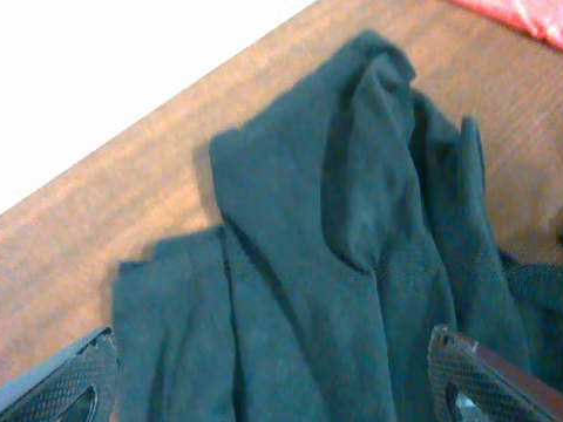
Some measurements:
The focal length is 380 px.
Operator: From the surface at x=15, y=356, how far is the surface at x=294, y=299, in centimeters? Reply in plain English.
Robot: The surface at x=294, y=299 lies at a distance from the surface at x=15, y=356 of about 19.2 cm.
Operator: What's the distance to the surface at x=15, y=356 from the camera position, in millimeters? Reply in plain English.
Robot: The surface at x=15, y=356 is at a depth of 251 mm.
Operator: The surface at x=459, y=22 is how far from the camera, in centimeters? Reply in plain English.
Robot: From the viewpoint of this photo, the surface at x=459, y=22 is 36.5 cm away.
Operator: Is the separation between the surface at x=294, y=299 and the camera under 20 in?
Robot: Yes
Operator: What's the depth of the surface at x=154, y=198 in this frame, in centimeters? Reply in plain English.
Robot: Along the camera's viewing axis, the surface at x=154, y=198 is 29.9 cm out.
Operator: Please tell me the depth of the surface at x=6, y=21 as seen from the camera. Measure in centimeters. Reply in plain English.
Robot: In this image, the depth of the surface at x=6, y=21 is roughly 22.4 cm.
